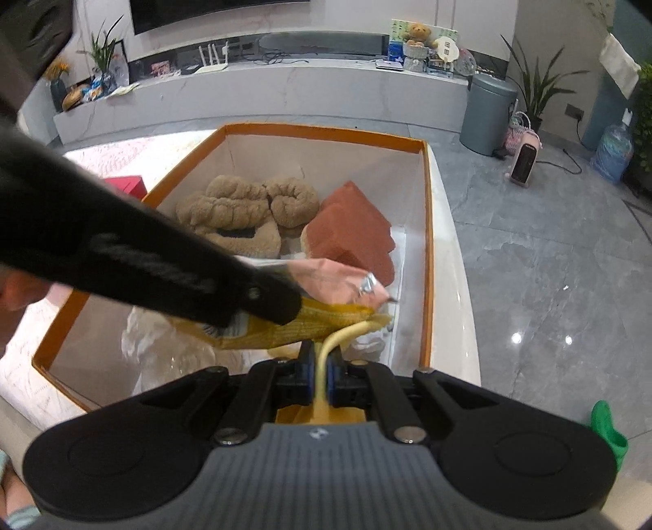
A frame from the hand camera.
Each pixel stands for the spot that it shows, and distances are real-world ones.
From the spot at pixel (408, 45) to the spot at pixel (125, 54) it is 2.0 m.
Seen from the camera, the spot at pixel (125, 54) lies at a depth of 1.4 m.
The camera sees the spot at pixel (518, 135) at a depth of 1.2 m.
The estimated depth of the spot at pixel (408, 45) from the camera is 1.2 m.
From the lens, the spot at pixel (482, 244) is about 0.9 m away.
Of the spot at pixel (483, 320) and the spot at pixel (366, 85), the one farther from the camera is the spot at pixel (366, 85).
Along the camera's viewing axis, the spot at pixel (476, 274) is 0.8 m out.
